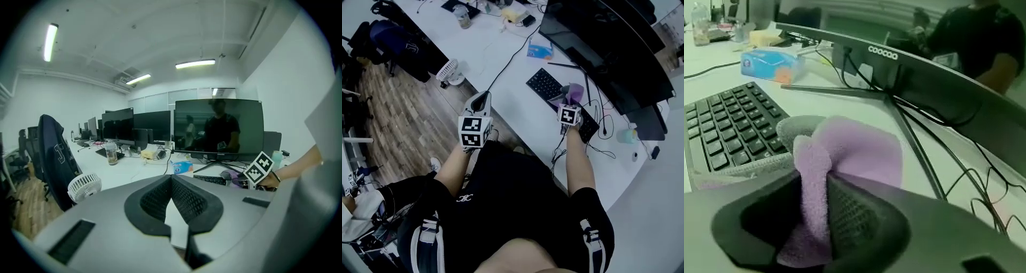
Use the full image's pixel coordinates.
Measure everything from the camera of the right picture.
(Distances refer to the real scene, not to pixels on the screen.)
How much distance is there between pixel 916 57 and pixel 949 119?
0.187m

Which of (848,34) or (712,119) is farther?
(848,34)

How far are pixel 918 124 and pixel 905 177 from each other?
0.441 ft

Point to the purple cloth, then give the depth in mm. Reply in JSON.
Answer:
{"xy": [842, 146], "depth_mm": 114}

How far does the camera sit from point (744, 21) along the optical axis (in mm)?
447

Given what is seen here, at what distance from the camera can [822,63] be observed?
45.6cm

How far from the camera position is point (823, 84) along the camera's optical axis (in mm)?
335

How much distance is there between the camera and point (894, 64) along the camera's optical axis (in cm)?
25.4

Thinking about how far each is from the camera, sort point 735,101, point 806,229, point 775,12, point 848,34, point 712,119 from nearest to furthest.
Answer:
1. point 806,229
2. point 712,119
3. point 735,101
4. point 848,34
5. point 775,12

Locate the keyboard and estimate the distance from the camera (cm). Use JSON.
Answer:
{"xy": [732, 124], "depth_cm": 13.8}

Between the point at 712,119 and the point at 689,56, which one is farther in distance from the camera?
the point at 689,56

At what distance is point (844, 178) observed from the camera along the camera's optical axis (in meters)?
0.098

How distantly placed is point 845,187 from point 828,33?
0.246 meters

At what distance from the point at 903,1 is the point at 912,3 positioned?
12 millimetres

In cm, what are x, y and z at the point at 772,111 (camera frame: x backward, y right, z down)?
(-16.7, -10.5, -2.9)

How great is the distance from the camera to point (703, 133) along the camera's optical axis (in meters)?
0.118

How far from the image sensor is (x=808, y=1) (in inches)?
8.21

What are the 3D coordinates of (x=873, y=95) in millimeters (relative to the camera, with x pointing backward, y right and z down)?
(-293, 39, -81)

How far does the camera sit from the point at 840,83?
1.177 feet
